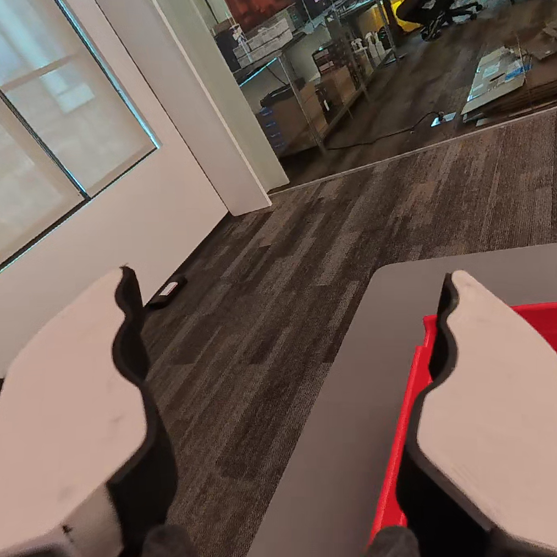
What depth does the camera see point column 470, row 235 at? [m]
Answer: 1.87 m.
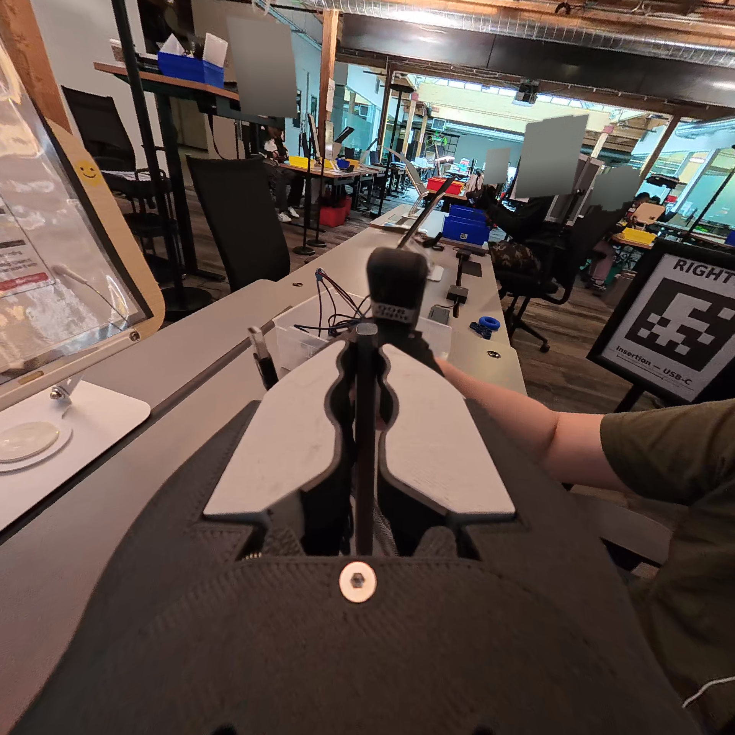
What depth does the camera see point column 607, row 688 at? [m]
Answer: 0.04 m.
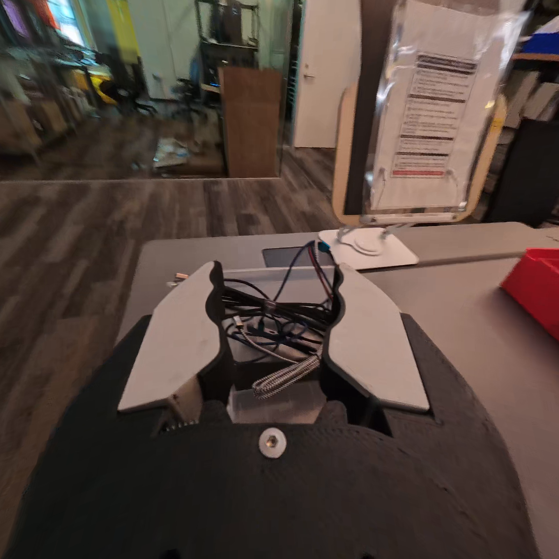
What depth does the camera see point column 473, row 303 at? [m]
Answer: 0.50 m.
